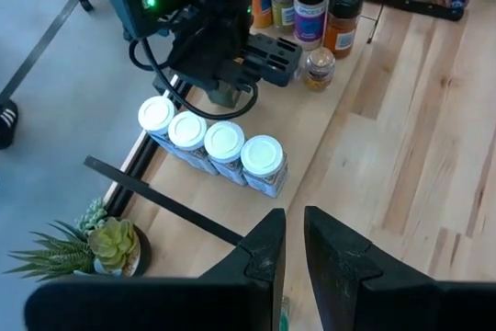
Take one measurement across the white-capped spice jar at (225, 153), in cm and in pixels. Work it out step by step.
True span ≈ 3.4 cm
Endpoints: (209, 154), (240, 153)
Span in pixels = sqrt((240 - 209)^2 + (154 - 153)^2) = 31 px
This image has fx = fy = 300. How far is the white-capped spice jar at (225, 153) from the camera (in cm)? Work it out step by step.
Depth = focal length * true span / span in pixels = 300 * 3.4 / 31 = 32.9 cm
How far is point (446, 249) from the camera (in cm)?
40.7
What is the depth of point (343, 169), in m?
0.455
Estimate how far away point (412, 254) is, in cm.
40.9
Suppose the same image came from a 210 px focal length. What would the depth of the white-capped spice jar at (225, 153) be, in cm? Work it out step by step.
Depth = focal length * true span / span in pixels = 210 * 3.4 / 31 = 23.0 cm
